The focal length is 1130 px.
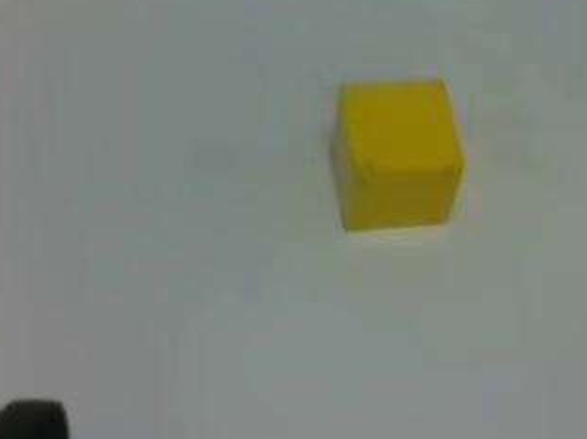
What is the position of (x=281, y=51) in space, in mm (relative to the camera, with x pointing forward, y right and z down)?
(418, -5, -62)

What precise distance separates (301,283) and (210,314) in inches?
1.22

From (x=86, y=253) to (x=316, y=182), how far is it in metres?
0.079

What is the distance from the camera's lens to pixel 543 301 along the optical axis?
367 mm

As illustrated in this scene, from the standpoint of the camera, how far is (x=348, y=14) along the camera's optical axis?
0.430 m

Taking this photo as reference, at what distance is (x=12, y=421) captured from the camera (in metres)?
0.115

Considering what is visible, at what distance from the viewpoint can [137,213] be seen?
379 mm

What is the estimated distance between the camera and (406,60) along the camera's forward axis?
0.418 meters

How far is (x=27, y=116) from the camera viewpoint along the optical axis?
0.399 metres

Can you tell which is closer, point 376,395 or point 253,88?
point 376,395

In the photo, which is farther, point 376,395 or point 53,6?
point 53,6

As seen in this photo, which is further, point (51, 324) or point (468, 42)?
point (468, 42)

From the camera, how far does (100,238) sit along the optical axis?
1.225 ft

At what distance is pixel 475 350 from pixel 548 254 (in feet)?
0.147

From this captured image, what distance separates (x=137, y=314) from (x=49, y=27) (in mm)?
124

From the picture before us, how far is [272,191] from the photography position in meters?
0.386

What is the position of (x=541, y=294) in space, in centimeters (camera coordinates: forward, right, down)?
(36.8, 8.1, 2.5)

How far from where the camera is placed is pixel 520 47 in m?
0.424

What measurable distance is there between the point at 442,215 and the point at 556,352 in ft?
0.190

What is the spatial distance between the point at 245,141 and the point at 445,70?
3.19 inches

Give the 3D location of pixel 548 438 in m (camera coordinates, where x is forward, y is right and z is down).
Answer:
(0.343, 0.077, 0.066)
